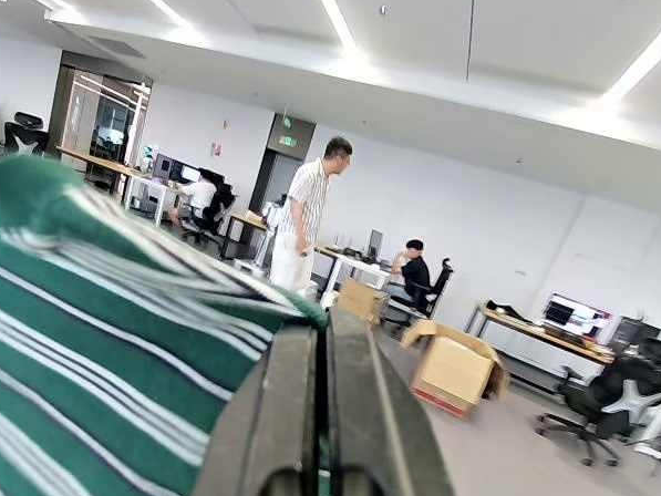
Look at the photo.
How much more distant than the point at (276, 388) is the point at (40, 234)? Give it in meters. About 0.059 m.
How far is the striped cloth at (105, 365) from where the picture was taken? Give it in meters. The depth is 0.107 m.
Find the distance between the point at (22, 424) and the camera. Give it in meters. 0.104 m, roughly.
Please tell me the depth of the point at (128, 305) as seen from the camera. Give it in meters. Close to 0.110 m.
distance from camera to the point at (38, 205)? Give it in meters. Close to 0.126 m.
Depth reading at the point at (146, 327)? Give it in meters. The depth is 0.108 m.
